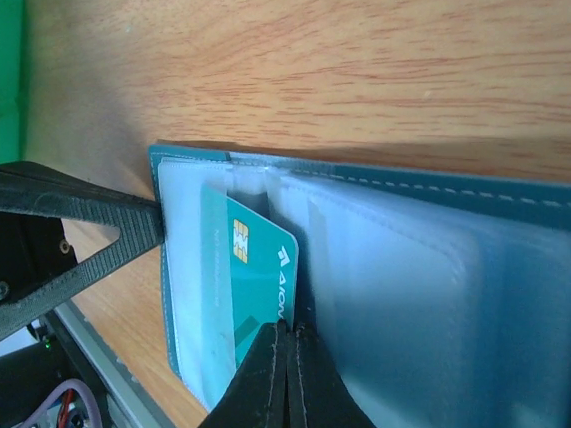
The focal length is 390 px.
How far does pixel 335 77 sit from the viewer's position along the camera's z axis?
86 millimetres

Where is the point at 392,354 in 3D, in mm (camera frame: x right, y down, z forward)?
(21, 27, 77)

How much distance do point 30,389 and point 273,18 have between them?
1.264 feet

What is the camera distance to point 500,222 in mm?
63

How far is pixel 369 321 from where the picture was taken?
3.14 inches

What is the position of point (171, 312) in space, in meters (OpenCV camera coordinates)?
(-0.047, 0.040, 0.162)

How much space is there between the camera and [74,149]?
24.7 cm

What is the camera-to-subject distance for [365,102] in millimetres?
82

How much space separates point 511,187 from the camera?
0.205 feet

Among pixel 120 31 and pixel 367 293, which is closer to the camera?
pixel 367 293

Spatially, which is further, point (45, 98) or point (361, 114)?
point (45, 98)

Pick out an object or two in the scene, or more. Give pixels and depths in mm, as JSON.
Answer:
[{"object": "gold chip", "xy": [240, 240], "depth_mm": 109}]

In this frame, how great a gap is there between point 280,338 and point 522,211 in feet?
0.17

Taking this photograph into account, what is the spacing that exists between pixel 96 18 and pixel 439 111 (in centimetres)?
17.3

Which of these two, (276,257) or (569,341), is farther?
(276,257)

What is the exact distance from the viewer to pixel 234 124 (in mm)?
117

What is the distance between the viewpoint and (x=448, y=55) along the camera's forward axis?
0.07 m

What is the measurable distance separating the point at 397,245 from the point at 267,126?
0.170 ft
